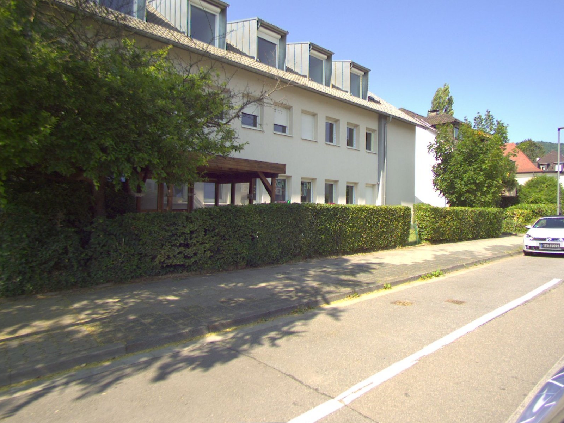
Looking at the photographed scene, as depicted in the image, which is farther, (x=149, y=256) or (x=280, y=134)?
(x=280, y=134)

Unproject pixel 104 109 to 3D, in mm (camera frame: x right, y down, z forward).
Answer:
(-2654, -1469, 5176)

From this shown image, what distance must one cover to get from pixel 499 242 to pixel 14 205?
16.9 metres

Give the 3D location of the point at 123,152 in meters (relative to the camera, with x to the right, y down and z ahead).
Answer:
(-2.43, -0.88, 5.34)

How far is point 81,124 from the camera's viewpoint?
5013 mm

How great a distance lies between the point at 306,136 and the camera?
54.3 feet

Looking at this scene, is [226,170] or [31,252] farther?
[226,170]

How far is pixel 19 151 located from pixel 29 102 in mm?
763

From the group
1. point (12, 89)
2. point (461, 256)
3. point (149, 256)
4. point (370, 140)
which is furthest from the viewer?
point (370, 140)

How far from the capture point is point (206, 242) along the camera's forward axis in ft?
24.4

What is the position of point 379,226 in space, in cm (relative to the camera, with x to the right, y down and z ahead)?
(325, 47, 1175)

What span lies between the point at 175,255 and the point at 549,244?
1191 cm

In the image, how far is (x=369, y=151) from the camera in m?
19.4

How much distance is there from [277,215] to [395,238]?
5635 mm

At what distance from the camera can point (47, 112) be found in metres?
5.26

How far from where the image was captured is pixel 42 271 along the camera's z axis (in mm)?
5693

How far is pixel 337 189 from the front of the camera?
17905mm

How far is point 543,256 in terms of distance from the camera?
11.7m

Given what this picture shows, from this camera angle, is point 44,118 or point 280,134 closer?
point 44,118

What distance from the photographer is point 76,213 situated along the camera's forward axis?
735 cm

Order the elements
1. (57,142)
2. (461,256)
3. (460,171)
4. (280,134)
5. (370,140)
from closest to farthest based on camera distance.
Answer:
(57,142) → (461,256) → (280,134) → (460,171) → (370,140)

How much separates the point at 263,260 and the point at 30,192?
16.3 feet

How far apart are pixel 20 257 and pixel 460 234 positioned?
1575cm
